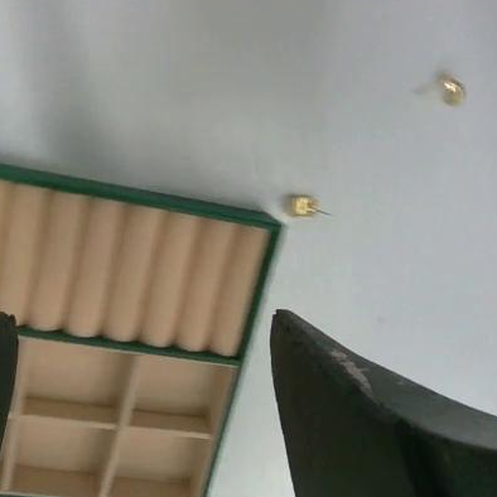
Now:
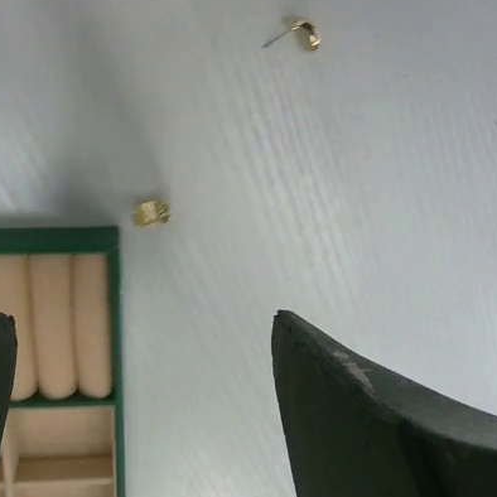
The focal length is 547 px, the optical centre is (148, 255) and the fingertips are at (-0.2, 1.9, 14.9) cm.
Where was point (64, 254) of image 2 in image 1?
[237, 223]
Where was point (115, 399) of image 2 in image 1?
[239, 359]
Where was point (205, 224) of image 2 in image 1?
[344, 226]
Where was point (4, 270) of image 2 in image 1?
[182, 227]
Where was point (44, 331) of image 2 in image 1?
[198, 286]
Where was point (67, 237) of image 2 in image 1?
[234, 211]
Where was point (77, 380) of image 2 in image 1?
[210, 337]
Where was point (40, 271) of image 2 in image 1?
[211, 234]
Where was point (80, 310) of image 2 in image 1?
[231, 276]
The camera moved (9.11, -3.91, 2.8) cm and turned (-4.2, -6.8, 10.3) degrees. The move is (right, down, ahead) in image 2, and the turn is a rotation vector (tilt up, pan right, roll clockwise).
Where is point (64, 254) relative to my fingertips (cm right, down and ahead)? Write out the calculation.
In image 1: (237, 223)
Lens distortion: small
Corrected for the turn = (237, 223) rotated by (4.2, 6.8, -10.3) degrees = (295, 159)
Shift in x = 295 − 64 = 231 px
Pixels from centre = 295 − 148 = 147 px
Depth = (focal length × move right − pixels from centre × move ahead) / shift = (547 × 9.11 − 147 × 2.8) / 231 = (4983.17 − 411.6) / 231 = 4571.57 / 231 = 19.8 cm
Right of the camera = (x − centre x) × depth / focal length = (64 − 148) × 19.8 / 547 = -3.0 cm
Down from the camera = (y − centre y) × depth / focal length = (254 − 255) × 19.8 / 547 = 0.0 cm
From the fingertips = (right, down, depth) − fingertips = (-3.0, 0.0, 19.8) − (-0.2, 1.9, 14.9) = (-2.8, -1.9, 4.9) cm
Between the fingers? no
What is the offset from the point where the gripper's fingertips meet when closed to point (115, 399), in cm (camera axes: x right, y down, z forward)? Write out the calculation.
In image 1: (239, 359)
Lens distortion: small
Corrected for the turn = (239, 359) rotated by (4.2, 6.8, -10.3) degrees = (320, 296)
Shift in x = 320 − 115 = 205 px
Pixels from centre = 320 − 148 = 172 px
Depth = (focal length × move right − pixels from centre × move ahead) / shift = (547 × 9.11 − 172 × 2.8) / 205 = (4983.17 − 481.6) / 205 = 4501.57 / 205 = 22.0 cm
Right of the camera = (x − centre x) × depth / focal length = (115 − 148) × 22.0 / 547 = -1.3 cm
Down from the camera = (y − centre y) × depth / focal length = (399 − 255) × 22.0 / 547 = 5.8 cm
From the fingertips = (right, down, depth) − fingertips = (-1.3, 5.8, 22.0) − (-0.2, 1.9, 14.9) = (-1.1, 3.9, 7.1) cm
Between the fingers? no
